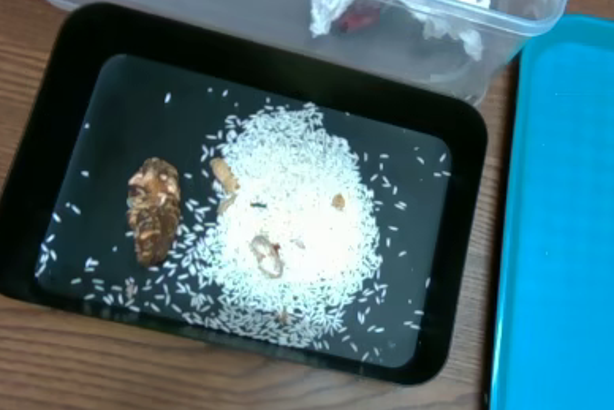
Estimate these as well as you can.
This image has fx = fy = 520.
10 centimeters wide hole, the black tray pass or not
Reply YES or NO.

NO

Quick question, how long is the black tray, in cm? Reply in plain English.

The estimated length of the black tray is 27.3 centimeters.

